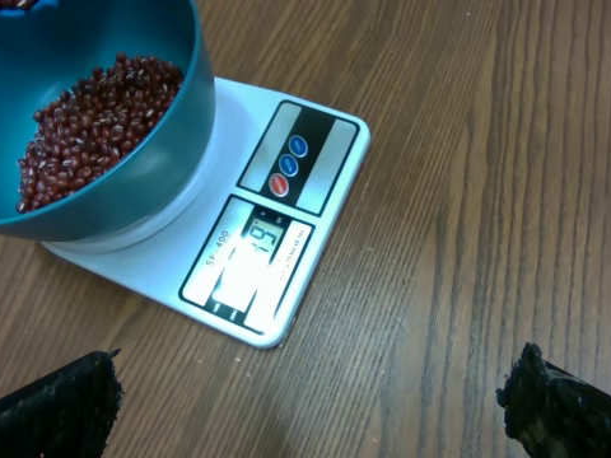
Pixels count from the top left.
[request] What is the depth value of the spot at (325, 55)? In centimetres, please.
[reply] 30.8
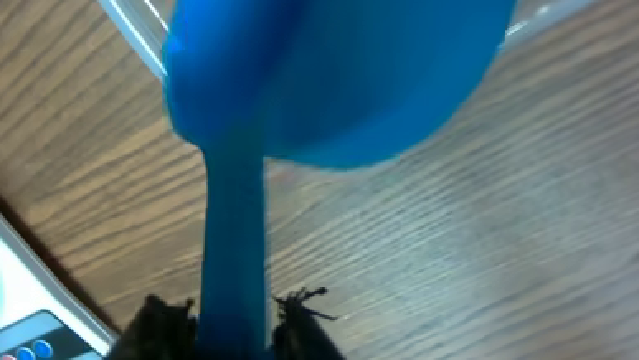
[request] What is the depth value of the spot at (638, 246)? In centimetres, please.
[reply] 26.6
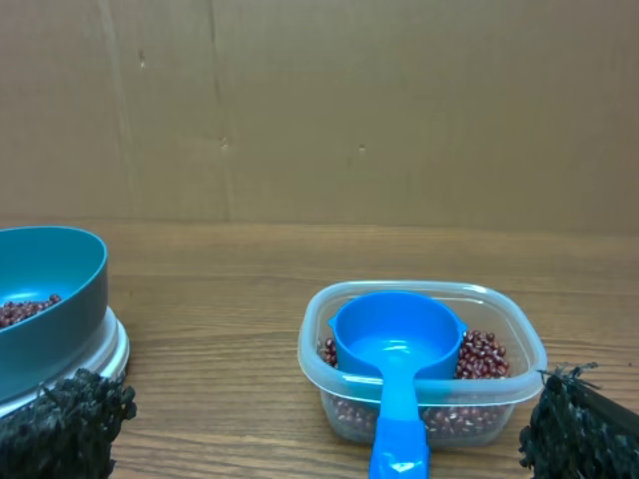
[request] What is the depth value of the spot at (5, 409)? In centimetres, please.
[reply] 28.6
